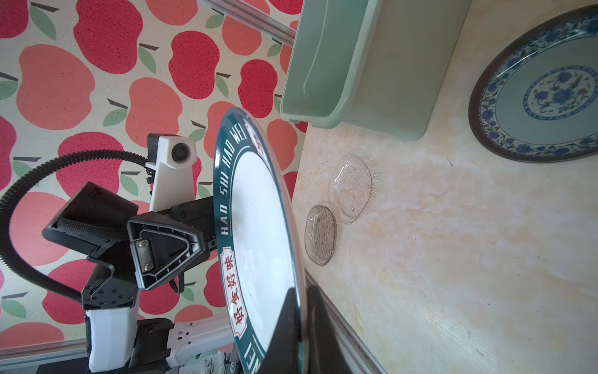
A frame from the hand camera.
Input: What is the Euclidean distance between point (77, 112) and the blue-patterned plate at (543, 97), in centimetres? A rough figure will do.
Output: Around 91 centimetres.
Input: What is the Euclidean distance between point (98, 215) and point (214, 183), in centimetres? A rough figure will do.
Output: Around 15 centimetres.
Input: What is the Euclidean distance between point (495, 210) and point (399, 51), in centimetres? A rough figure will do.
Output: Around 23 centimetres.
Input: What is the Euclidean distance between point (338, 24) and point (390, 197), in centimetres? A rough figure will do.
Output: Around 37 centimetres.
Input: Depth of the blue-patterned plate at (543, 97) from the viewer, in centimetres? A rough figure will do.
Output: Approximately 24 centimetres.
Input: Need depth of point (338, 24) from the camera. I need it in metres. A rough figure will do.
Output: Depth: 0.46 metres.
